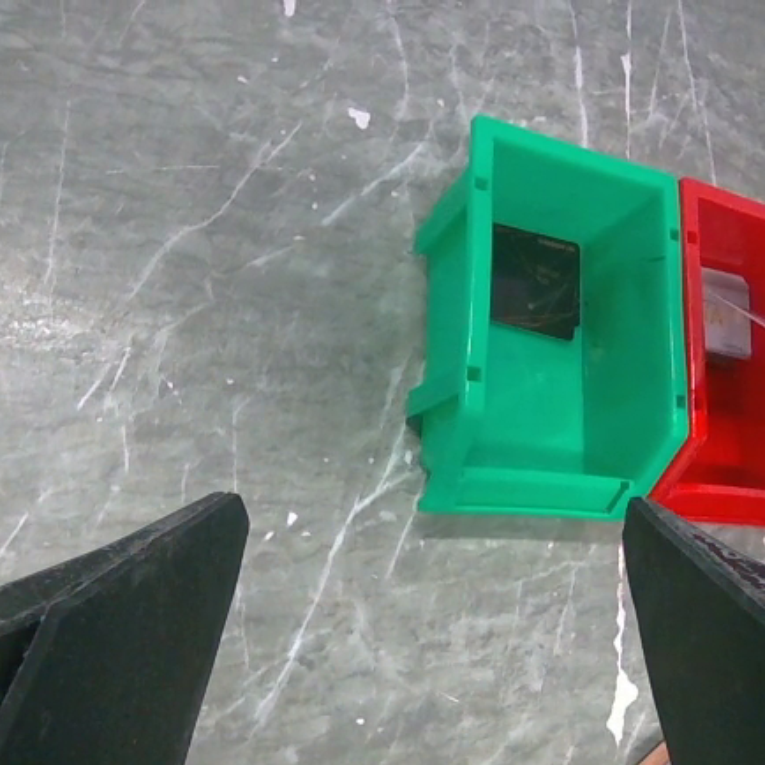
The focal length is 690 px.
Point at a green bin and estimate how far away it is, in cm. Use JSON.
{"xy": [550, 415], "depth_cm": 39.8}
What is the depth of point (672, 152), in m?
0.47
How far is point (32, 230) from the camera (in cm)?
30.6
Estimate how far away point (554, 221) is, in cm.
39.4
